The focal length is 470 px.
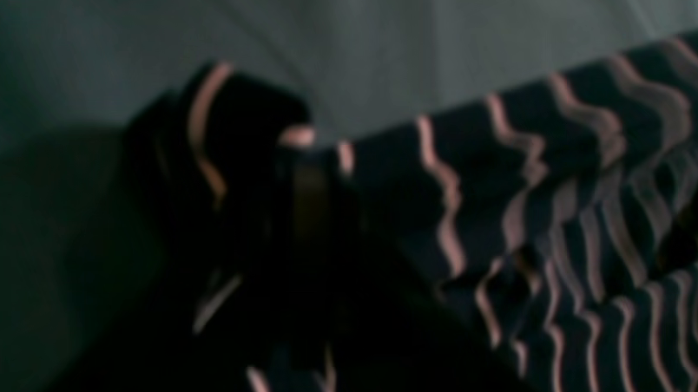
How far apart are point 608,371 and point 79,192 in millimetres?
271

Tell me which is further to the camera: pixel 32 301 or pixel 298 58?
pixel 298 58

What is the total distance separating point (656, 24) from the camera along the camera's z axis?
27.8 cm

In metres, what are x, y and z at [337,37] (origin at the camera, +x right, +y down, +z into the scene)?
(-0.005, -0.051, 0.160)

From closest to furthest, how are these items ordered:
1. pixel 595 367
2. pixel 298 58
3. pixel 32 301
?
1. pixel 32 301
2. pixel 298 58
3. pixel 595 367

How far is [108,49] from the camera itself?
12.0 cm

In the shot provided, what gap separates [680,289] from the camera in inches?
11.72

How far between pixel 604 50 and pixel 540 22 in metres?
0.051

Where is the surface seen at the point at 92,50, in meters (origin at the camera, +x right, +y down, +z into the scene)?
(-0.066, -0.037, 0.118)

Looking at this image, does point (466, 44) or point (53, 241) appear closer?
point (53, 241)

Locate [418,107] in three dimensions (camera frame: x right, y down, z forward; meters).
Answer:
(0.025, -0.032, 0.180)

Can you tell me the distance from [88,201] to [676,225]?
1.062 ft

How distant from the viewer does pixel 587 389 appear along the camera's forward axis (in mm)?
250

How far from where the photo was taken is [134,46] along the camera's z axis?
0.124m

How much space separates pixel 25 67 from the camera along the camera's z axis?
4.30 inches

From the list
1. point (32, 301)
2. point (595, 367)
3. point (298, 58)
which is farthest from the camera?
point (595, 367)

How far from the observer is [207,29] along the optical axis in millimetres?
135

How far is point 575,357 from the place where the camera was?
239 millimetres

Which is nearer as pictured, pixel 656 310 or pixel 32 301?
pixel 32 301

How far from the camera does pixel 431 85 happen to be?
184 mm

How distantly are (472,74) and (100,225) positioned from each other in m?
0.148

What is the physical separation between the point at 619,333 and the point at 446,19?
190mm
